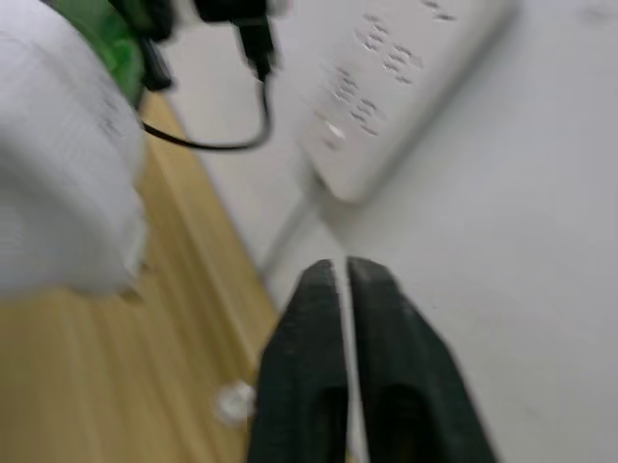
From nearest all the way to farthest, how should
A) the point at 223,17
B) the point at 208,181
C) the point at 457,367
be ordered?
the point at 457,367 < the point at 223,17 < the point at 208,181

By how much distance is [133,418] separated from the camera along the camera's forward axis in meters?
0.280

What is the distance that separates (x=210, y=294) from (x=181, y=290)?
0.097ft

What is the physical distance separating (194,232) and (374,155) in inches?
9.61

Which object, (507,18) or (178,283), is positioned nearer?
(507,18)

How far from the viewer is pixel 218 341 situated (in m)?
0.357

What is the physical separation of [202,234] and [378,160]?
9.57 inches

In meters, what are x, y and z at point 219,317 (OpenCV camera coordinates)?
(-0.089, 0.087, 0.375)

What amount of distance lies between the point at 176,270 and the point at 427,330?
0.353 m

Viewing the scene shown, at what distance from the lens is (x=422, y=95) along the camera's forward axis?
0.239 meters

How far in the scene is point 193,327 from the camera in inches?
13.92

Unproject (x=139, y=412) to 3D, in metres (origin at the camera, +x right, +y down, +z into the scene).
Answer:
(-0.129, 0.139, 0.285)

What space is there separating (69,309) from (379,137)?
285 mm

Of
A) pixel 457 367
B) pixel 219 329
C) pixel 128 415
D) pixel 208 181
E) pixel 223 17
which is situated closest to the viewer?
pixel 457 367

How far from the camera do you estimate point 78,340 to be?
0.297m

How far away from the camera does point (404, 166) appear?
28.7 cm

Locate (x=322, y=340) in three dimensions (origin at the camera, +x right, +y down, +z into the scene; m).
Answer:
(0.002, 0.019, 0.067)

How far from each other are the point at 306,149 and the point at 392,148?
82 mm

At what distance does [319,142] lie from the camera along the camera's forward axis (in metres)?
0.308

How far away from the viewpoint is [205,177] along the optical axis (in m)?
0.506

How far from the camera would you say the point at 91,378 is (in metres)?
0.284

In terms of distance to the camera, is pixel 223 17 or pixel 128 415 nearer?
pixel 223 17

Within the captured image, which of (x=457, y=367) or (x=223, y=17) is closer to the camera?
(x=457, y=367)
